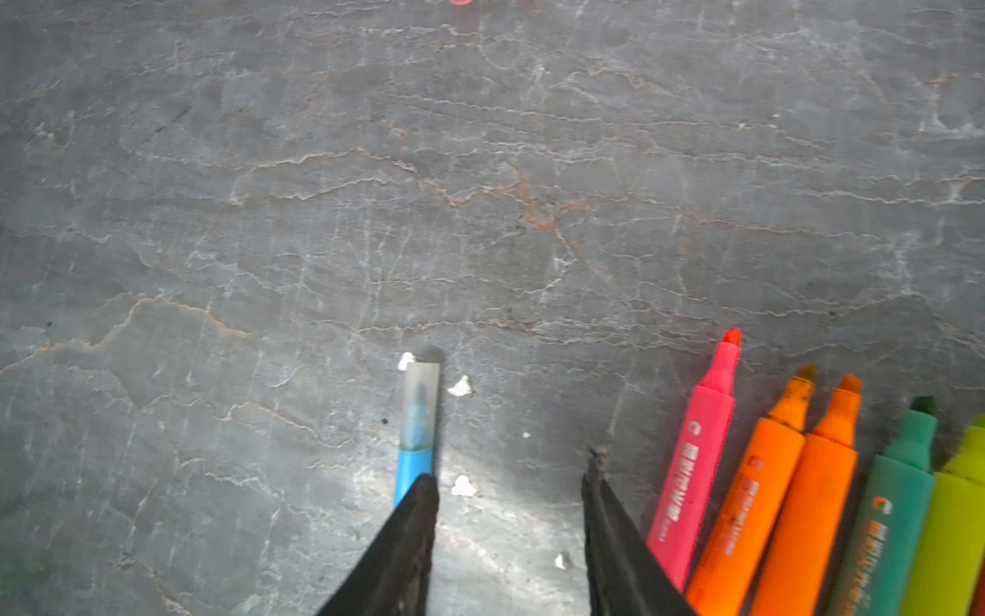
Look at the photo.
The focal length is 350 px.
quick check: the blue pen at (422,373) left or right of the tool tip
left
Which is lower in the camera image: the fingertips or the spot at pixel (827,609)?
The spot at pixel (827,609).
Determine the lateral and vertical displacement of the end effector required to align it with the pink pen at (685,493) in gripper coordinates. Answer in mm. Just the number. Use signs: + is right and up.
+70, -36
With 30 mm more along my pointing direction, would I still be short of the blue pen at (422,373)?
Yes.
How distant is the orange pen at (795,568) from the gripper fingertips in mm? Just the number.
118
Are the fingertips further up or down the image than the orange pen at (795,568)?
Up.
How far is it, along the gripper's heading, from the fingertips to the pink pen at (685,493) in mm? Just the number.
25
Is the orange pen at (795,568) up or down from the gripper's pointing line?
down
